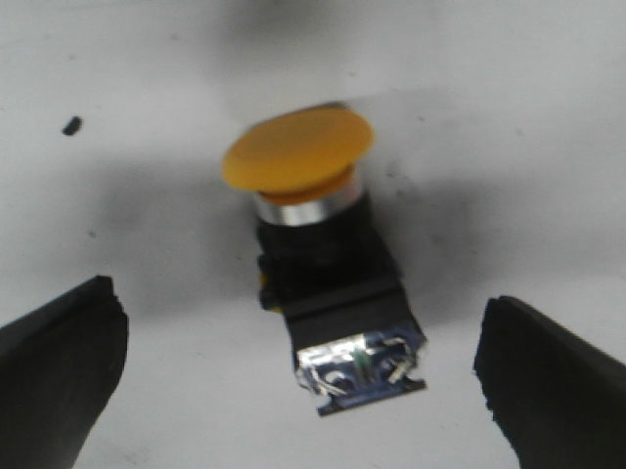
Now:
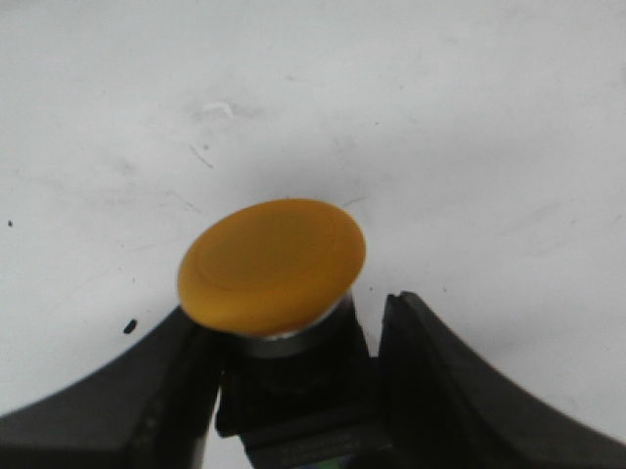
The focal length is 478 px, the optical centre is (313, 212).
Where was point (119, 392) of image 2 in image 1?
on the gripper
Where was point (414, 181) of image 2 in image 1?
out of view
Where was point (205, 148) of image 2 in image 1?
out of view
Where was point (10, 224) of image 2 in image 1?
out of view
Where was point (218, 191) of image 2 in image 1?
out of view
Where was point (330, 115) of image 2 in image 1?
out of view
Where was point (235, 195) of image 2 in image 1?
out of view
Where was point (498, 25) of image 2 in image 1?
out of view
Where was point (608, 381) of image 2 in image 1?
out of view
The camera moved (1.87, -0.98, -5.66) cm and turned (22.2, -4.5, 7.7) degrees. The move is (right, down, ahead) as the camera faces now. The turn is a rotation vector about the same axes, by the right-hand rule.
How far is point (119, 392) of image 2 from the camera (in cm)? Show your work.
In image 1: it moves with the camera, so can't triangulate
Depth ≈ 7.2 cm
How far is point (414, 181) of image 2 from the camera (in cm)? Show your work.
In image 1: out of view, so can't triangulate
Depth ≈ 18.7 cm
